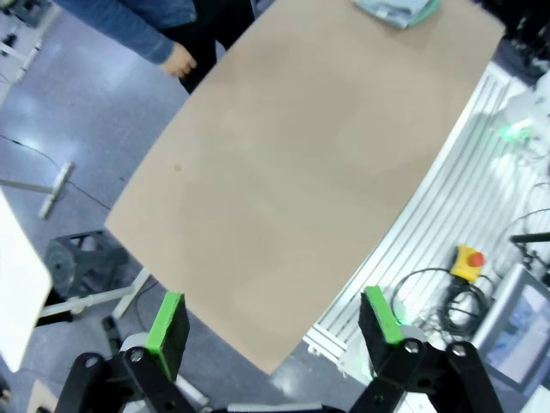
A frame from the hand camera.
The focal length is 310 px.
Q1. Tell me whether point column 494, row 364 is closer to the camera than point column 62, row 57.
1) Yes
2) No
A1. 1) Yes

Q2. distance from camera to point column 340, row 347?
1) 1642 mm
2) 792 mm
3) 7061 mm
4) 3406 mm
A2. 2) 792 mm

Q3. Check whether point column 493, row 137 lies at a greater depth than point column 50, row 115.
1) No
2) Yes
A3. 1) No

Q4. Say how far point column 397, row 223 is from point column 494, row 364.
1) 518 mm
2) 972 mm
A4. 1) 518 mm

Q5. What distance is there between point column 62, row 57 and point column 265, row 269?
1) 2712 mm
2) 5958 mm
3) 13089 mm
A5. 1) 2712 mm

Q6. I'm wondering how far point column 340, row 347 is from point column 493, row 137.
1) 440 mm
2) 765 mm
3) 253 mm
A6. 2) 765 mm

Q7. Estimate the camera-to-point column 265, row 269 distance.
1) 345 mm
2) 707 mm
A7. 2) 707 mm

